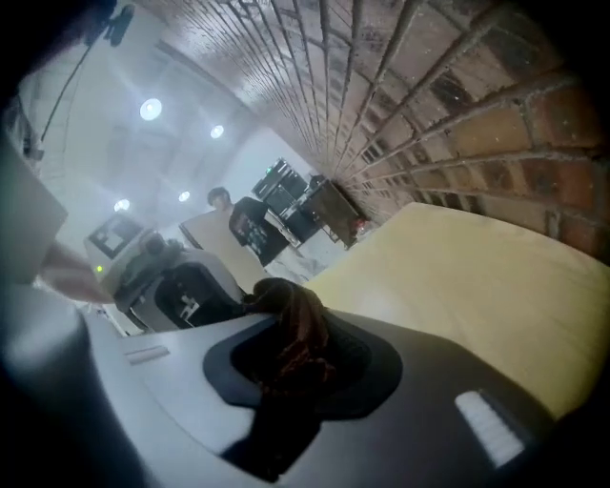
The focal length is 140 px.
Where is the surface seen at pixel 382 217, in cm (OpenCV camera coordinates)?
(59.6, -16.3, 103.5)

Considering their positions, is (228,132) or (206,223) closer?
(206,223)

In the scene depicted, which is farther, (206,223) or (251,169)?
(251,169)

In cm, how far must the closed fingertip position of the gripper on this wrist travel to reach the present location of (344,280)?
28.8

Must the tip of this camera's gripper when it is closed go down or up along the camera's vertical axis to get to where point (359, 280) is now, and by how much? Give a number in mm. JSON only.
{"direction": "down", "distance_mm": 45}

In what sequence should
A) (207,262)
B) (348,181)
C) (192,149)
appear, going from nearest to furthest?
1. (207,262)
2. (348,181)
3. (192,149)

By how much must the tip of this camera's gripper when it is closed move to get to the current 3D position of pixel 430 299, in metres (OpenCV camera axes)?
(0.180, 0.032, 0.048)

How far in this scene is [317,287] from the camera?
45.0 cm

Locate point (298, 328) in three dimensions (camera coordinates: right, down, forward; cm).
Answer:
(-0.4, 5.1, 7.3)

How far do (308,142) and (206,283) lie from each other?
4.843 feet

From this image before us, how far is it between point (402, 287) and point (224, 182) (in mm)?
5902

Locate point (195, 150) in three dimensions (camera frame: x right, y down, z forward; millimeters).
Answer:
(-3808, -3073, 3786)

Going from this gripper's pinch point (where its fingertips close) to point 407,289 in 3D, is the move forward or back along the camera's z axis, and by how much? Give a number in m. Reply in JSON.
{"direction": "forward", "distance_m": 0.093}

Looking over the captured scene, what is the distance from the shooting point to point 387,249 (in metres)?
0.33

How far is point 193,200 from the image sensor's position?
4682 millimetres

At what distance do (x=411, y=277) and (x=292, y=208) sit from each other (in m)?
5.05

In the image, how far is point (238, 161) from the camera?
4478 mm

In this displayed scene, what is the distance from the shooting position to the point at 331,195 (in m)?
1.81

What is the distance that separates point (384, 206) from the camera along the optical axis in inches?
30.17

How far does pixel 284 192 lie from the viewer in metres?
4.92

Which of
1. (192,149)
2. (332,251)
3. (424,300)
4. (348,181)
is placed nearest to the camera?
(424,300)

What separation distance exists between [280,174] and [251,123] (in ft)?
6.95

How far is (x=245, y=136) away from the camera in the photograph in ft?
13.61

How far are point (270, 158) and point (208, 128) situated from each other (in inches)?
96.67

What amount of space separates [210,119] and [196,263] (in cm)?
592.9

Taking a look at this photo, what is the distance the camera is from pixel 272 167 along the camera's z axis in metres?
4.65

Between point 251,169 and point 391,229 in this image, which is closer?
point 391,229
